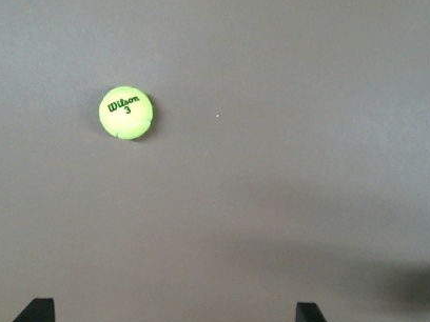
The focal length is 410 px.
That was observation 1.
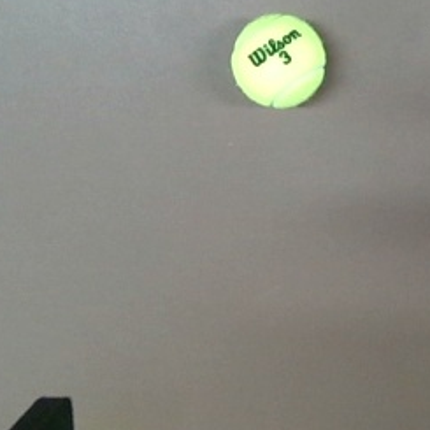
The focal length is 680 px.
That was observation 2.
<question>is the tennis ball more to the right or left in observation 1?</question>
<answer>Left</answer>
